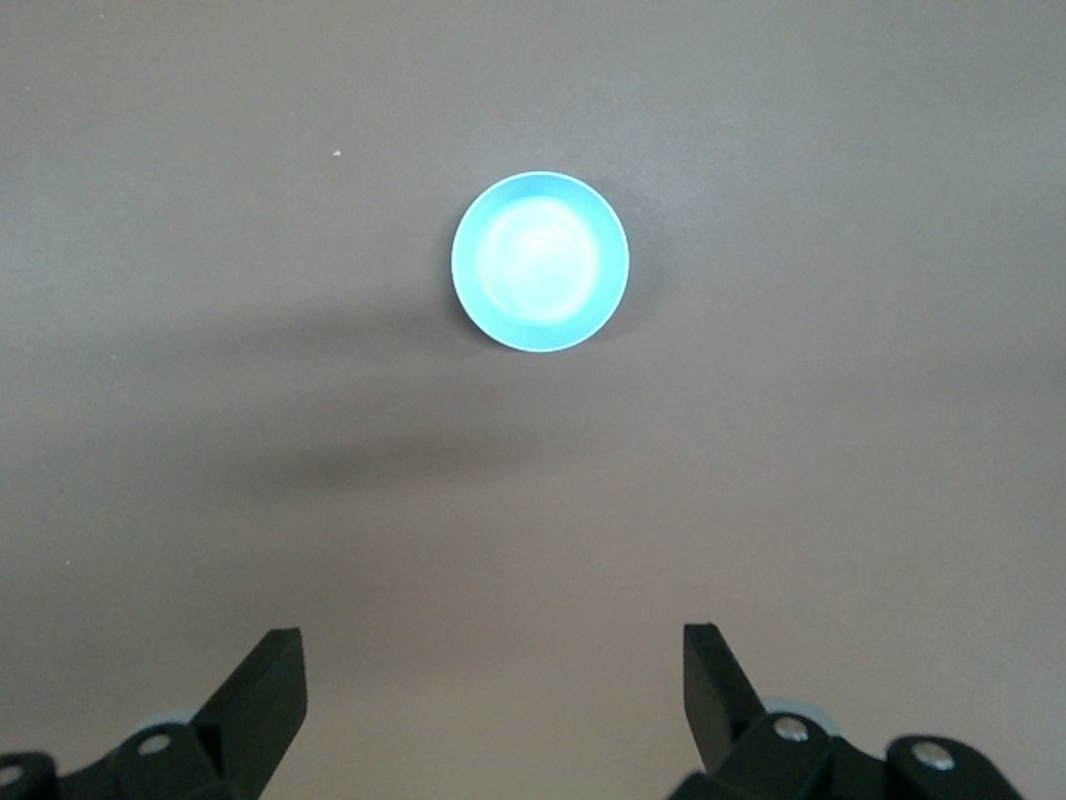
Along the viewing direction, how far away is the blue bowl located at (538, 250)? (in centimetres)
47.2
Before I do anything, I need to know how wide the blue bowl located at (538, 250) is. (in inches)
4.8
